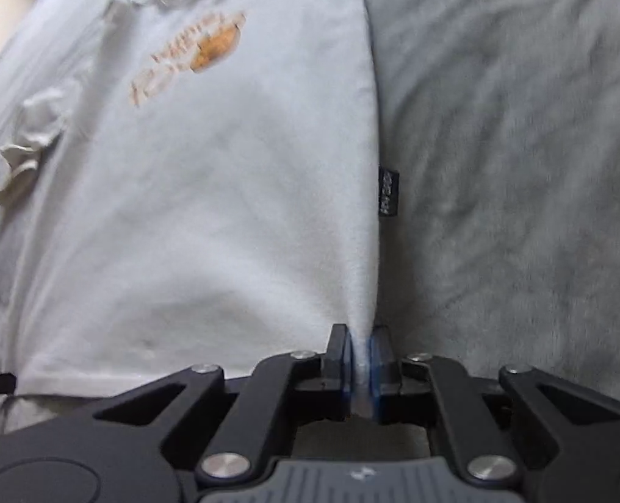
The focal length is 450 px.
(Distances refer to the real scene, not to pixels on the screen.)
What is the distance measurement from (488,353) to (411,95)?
133mm

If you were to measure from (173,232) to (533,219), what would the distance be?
194 mm

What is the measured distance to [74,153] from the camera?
1.270ft

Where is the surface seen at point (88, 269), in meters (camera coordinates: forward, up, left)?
(0.297, -0.015, 0.158)

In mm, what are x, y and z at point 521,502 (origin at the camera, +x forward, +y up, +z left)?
(48, -33, -26)

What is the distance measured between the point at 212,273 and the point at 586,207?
0.171m

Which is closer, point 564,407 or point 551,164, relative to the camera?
point 564,407

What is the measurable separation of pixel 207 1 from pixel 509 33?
317 millimetres

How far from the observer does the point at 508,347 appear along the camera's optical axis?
0.483 ft

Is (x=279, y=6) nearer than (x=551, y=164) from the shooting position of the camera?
No

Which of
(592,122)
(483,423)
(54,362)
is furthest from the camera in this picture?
(54,362)

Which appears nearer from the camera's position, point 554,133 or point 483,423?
point 483,423

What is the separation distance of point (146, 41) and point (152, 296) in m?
0.326

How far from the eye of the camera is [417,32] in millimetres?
234

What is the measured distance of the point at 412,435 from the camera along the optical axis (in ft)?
0.446

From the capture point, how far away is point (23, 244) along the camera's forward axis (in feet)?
1.297

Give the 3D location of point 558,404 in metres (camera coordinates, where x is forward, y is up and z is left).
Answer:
(0.075, -0.030, -0.047)

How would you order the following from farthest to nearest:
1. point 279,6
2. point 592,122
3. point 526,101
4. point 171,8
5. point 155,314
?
point 171,8 → point 279,6 → point 155,314 → point 526,101 → point 592,122

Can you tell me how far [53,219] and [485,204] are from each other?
1.166 feet

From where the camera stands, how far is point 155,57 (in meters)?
0.396

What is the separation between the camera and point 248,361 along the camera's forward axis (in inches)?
6.93

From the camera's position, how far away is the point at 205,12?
38.5cm

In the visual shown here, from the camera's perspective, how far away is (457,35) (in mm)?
218
